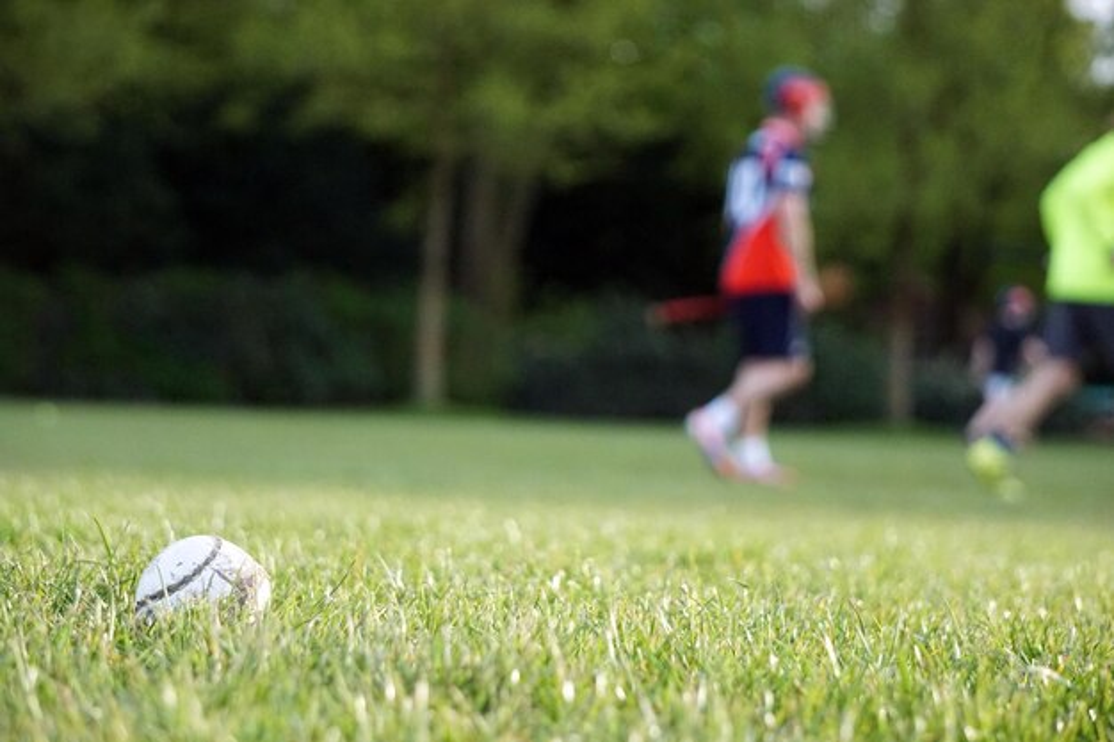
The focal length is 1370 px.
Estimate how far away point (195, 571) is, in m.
2.535
